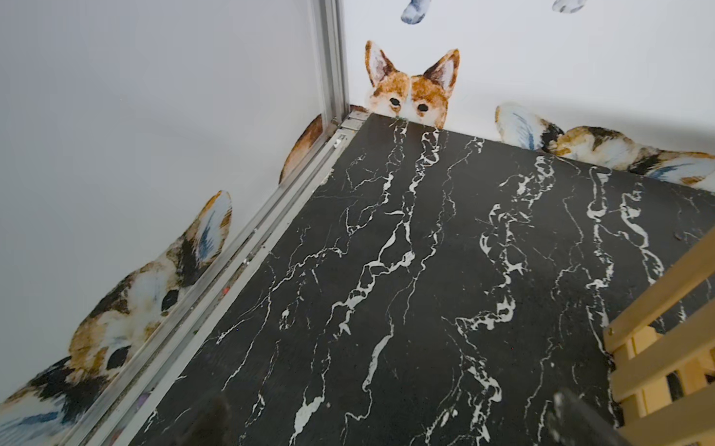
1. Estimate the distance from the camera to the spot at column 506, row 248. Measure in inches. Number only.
13.4
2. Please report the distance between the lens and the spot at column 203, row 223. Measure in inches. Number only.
14.7
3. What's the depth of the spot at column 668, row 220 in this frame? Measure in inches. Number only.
13.8
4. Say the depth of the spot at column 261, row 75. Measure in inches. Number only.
15.7
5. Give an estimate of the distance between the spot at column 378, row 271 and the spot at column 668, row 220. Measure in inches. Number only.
13.9
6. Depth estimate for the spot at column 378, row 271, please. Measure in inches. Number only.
13.1
